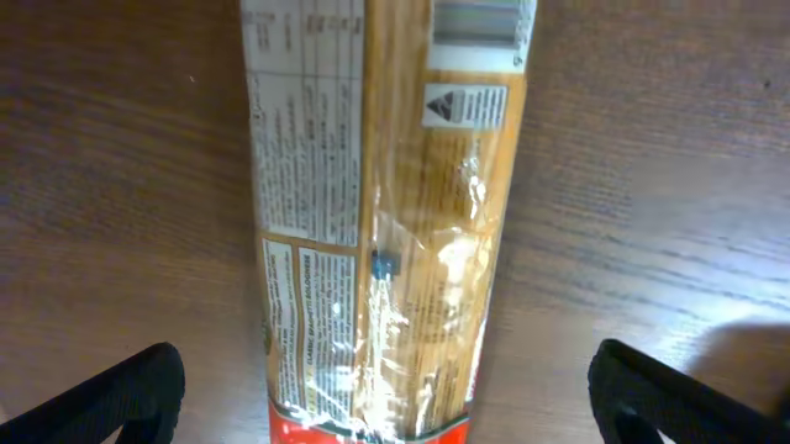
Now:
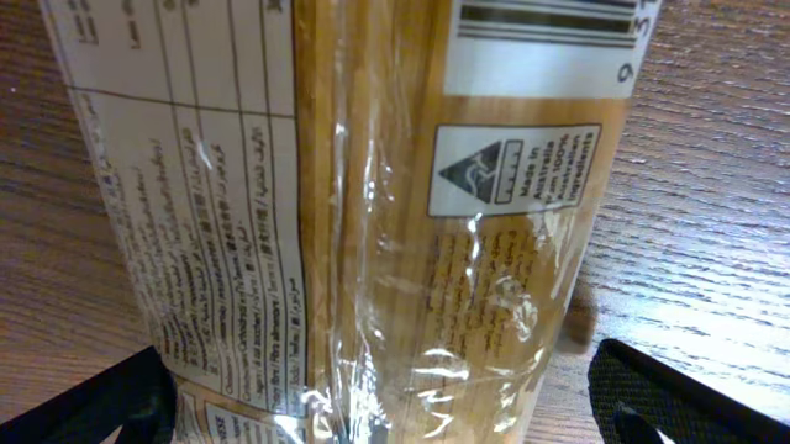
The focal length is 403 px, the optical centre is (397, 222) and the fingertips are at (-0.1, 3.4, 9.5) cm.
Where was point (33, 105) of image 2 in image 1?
[208, 92]
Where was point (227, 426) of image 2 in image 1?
[311, 260]
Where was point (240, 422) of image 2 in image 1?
[319, 256]
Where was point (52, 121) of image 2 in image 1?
[216, 102]
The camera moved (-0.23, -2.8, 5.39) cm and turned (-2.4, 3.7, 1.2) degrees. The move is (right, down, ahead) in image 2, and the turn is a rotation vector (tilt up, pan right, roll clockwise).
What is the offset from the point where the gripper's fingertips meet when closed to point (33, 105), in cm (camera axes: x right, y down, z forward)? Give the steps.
In image 1: (208, 92)
Lens distortion: small
With the camera's turn undone = (208, 92) rotated by (2.4, -3.7, -1.2) degrees = (169, 73)
Shift in x = 169 - 33 = 136 px
Pixels from centre = 169 - 397 = -228 px
Depth = (focal length · move right - pixels from centre · move ahead) / shift = (403 · (-0.23) - (-228) · 5.39) / 136 = (-92.69 - (-1228.92)) / 136 = 1136.23 / 136 = 8.4 cm
Right of the camera = (x - centre x) · depth / focal length = (33 - 397) · 8.4 / 403 = -7.6 cm
Down from the camera = (y - centre y) · depth / focal length = (105 - 222) · 8.4 / 403 = -2.4 cm
Offset = (right, down, depth) - fingertips = (-7.6, -2.4, 8.4) - (-0.1, 3.4, 9.5) = (-7.5, -5.8, -1.1) cm
Would closing now pinch that exact spot? no
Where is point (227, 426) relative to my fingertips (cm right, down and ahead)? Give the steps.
In image 1: (311, 260)
Lens distortion: small
With the camera's turn undone = (311, 260) rotated by (2.4, -3.7, -1.2) degrees = (284, 246)
Shift in y = 246 - 426 = -180 px
Pixels from centre = 246 - 222 = 24 px
Depth = (focal length · move down - pixels from centre · move ahead) / shift = (403 · (-2.8) - 24 · 5.39) / (-180) = (-1128.4 - 129.36) / (-180) = -1257.76 / (-180) = 7.0 cm
Right of the camera = (x - centre x) · depth / focal length = (227 - 397) · 7.0 / 403 = -3.0 cm
Down from the camera = (y - centre y) · depth / focal length = (426 - 222) · 7.0 / 403 = 3.5 cm
Offset = (right, down, depth) - fingertips = (-3.0, 3.5, 7.0) - (-0.1, 3.4, 9.5) = (-2.9, 0.1, -2.5) cm
Would closing now pinch that exact spot? maybe
